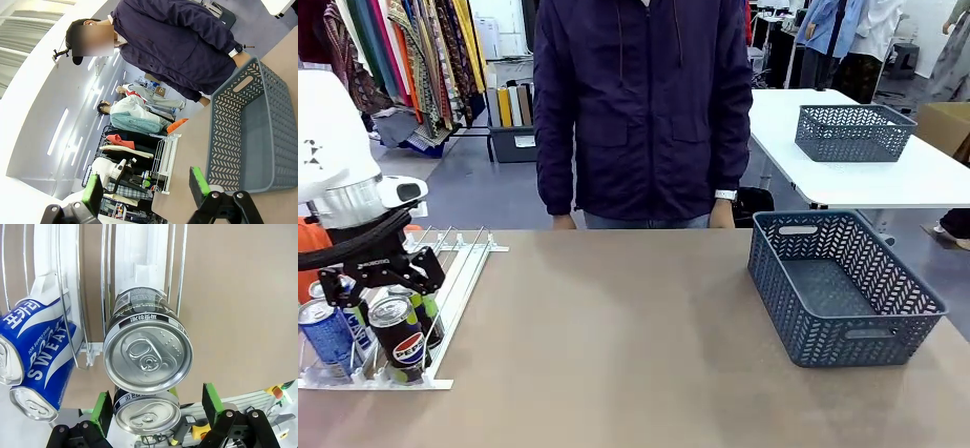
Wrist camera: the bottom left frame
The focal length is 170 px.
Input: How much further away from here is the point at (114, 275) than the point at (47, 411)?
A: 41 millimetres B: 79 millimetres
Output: B
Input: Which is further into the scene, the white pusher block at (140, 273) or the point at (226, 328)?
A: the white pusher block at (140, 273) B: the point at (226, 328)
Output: B
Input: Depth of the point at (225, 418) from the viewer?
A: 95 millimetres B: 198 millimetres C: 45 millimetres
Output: A
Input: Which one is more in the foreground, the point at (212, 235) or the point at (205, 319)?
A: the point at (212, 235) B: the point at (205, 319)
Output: A
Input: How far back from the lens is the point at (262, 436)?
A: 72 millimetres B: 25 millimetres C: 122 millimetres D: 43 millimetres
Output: A
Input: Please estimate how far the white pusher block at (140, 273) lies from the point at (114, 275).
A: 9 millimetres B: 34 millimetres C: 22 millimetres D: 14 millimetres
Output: B
